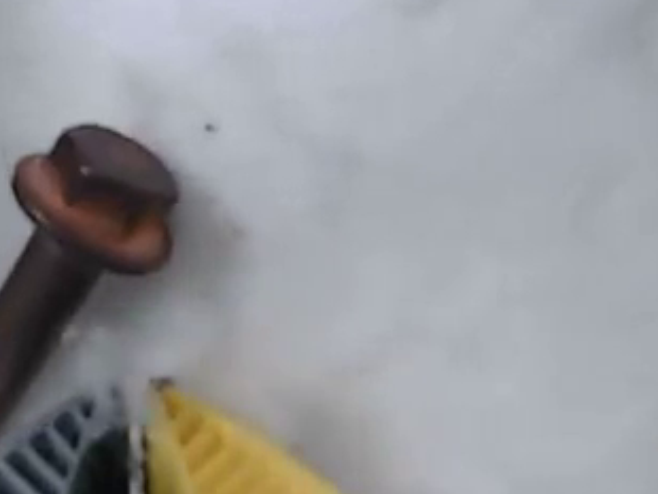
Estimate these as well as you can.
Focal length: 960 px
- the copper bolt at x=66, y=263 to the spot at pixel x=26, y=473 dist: 2.4cm.
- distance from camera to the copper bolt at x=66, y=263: 10.8cm.
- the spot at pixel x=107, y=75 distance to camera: 11.9cm.
